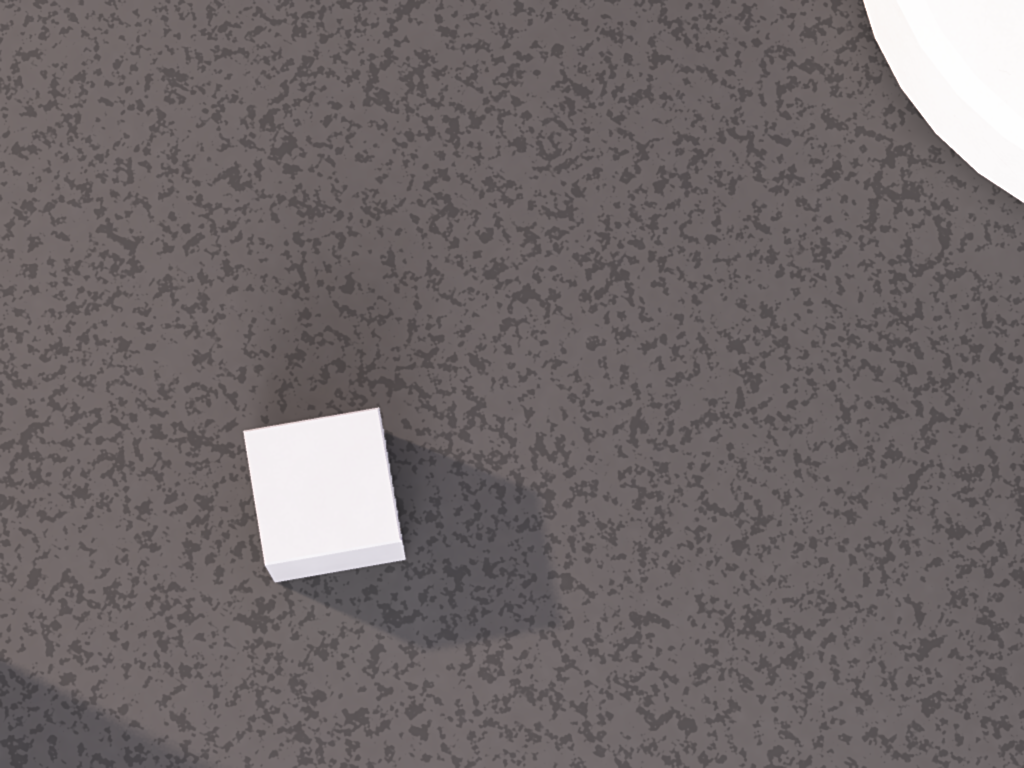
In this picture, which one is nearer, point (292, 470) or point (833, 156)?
point (292, 470)

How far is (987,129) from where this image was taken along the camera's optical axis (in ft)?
1.822

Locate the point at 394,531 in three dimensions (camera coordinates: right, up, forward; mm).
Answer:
(-23, -29, 538)

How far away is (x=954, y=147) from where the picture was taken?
0.578 meters

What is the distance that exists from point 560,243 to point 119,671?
0.418ft

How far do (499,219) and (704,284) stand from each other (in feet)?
0.149

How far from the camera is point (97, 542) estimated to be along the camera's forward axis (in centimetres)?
56.5

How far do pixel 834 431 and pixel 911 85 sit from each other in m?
0.074

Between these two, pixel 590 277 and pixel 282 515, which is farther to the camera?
pixel 590 277

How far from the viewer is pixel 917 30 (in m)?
0.555

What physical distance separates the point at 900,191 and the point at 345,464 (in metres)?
0.134

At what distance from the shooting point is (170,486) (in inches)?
22.33

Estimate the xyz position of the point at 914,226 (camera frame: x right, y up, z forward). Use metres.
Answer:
(0.085, 0.033, 0.580)

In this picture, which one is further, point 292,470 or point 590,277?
point 590,277

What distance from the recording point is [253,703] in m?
0.559

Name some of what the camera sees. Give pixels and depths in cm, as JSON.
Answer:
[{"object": "cube", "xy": [324, 495], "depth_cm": 54.0}]

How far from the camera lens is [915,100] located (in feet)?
1.899

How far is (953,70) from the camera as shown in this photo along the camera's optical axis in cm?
55.3
